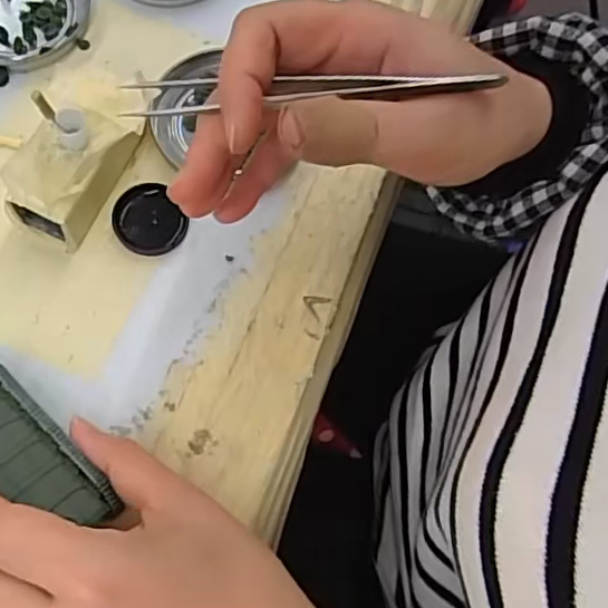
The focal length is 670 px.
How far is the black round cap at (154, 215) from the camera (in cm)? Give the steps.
Edges: (111, 220), (189, 220)
True size: about 3.8 cm
Apparent size = 189 - 111 = 78 px
Depth = focal length * true size / apparent size = 670 * 3.8 / 78 = 32.6 cm
